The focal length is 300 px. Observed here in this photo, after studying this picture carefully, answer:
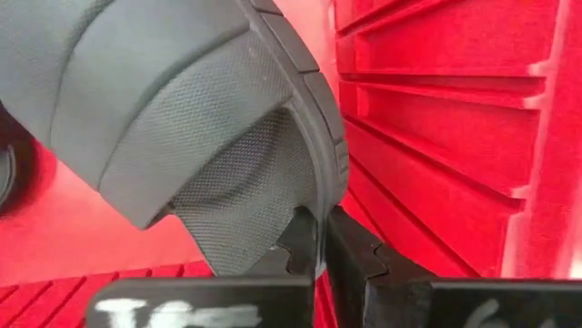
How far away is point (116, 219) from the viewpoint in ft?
0.90

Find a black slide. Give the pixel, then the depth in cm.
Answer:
(182, 118), 8.3 cm

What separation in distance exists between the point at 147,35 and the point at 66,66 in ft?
0.09

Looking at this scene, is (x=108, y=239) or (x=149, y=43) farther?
(x=108, y=239)

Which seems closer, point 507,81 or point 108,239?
point 507,81

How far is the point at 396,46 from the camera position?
0.453 feet

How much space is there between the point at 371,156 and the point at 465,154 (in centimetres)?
8.4

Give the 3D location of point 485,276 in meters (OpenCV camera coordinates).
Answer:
(0.060, 0.034, 0.091)

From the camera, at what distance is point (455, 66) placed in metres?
0.10

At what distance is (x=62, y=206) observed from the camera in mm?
266

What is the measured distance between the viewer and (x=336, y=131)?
10.4cm

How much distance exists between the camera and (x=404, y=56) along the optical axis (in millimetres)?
131

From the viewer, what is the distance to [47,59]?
0.272 ft

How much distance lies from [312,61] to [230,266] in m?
0.08

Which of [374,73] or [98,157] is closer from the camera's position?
[98,157]

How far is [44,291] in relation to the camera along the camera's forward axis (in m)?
0.27

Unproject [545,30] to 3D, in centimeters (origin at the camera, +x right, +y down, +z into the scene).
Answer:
(5.7, -3.0, 6.5)

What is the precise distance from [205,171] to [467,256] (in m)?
0.09
